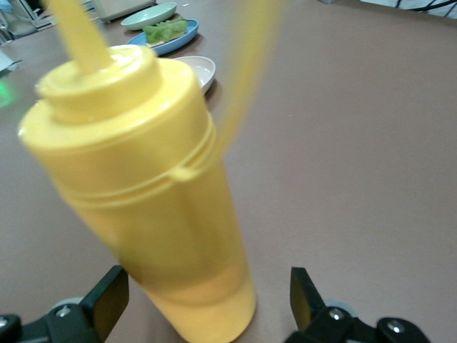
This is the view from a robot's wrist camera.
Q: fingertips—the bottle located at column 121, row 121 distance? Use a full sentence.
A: The distance separating the bottle located at column 121, row 121 from the fingertips is 11.7 centimetres.
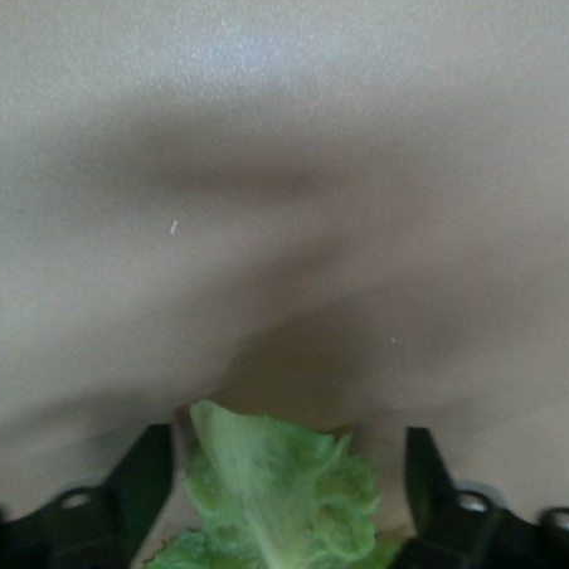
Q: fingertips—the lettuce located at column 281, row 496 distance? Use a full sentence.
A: The distance separating the lettuce located at column 281, row 496 from the fingertips is 2.5 centimetres.
